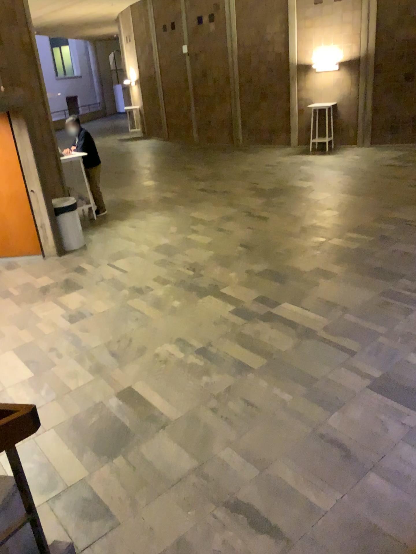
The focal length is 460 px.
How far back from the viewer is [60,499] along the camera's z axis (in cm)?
275

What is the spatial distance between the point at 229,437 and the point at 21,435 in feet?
5.01

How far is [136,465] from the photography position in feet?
9.71

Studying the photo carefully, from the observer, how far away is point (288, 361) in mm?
3840

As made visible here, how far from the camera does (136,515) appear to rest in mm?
2629

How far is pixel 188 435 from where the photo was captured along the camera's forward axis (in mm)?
3170

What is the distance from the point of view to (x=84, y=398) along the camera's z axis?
11.9 ft

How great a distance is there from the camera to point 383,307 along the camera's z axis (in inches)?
177

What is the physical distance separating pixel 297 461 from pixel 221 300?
2260mm

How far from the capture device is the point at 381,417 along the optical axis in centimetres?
314

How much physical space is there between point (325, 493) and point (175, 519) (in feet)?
2.84

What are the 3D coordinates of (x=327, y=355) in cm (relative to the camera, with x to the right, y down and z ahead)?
(101, 71, 387)

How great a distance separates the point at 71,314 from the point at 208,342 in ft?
5.31

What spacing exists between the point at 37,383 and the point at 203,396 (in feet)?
4.73

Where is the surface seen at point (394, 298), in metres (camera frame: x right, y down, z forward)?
(1.88, 0.28, 4.62)

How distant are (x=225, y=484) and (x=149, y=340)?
6.00 feet

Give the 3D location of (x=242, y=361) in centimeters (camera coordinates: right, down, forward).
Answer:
(30, 77, 390)

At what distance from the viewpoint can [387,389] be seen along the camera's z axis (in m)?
3.40
